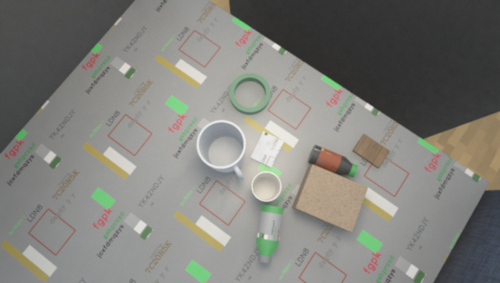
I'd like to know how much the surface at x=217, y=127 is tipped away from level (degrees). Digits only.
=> 89
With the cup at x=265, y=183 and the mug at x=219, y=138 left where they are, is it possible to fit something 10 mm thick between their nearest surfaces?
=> Yes
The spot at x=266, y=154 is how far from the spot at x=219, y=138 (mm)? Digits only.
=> 118
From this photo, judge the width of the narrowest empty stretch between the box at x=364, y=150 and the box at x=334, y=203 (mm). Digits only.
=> 66
